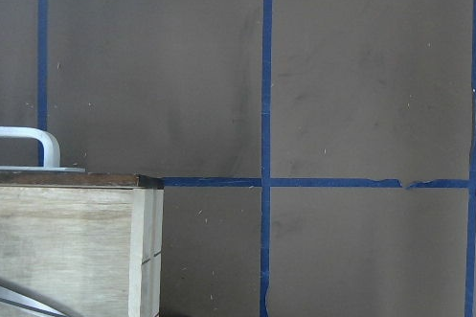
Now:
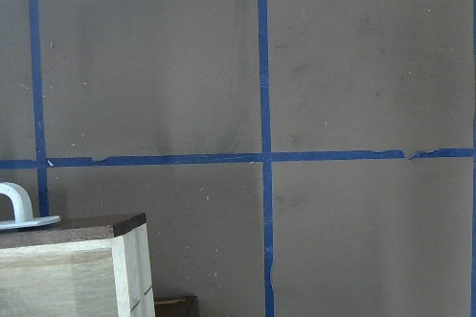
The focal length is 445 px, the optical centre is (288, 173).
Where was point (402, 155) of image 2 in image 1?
[399, 184]
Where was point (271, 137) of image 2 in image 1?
[271, 162]
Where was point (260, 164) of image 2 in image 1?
[260, 188]
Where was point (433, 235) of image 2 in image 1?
[427, 264]
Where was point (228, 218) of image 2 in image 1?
[226, 242]
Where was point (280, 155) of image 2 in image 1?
[279, 181]
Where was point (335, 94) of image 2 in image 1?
[335, 123]
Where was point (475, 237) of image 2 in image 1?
[469, 267]
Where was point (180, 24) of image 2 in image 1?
[186, 50]
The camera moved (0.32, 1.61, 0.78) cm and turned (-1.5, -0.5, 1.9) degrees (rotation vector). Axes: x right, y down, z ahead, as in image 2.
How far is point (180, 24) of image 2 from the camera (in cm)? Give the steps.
In image 1: (186, 50)
Lens distortion: small
With the camera's turn undone = (186, 50) rotated by (1.5, 0.5, -1.9) degrees = (185, 41)
Shift in y = 41 - 24 = 17 px
Pixels from centre = 41 - 173 = -132 px
Depth = (focal length × move down - pixels from centre × move ahead) / shift = (445 × 1.61 - (-132) × 0.78) / 17 = (716.45 - (-102.96)) / 17 = 819.41 / 17 = 48.2 cm
